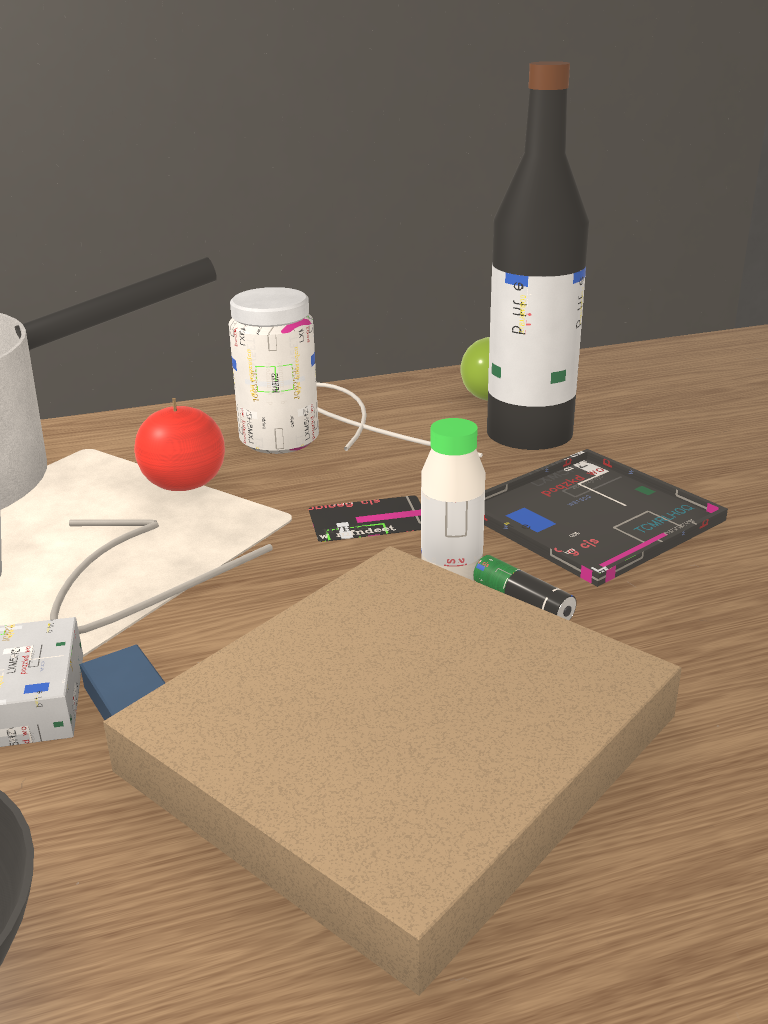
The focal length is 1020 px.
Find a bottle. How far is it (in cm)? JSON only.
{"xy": [453, 498], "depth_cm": 65.8}
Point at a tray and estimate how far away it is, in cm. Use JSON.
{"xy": [596, 515], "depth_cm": 76.6}
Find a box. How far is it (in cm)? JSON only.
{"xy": [396, 751], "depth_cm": 49.6}
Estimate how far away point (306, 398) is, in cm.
86.2
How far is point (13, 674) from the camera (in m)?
0.562
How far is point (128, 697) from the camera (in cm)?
56.1
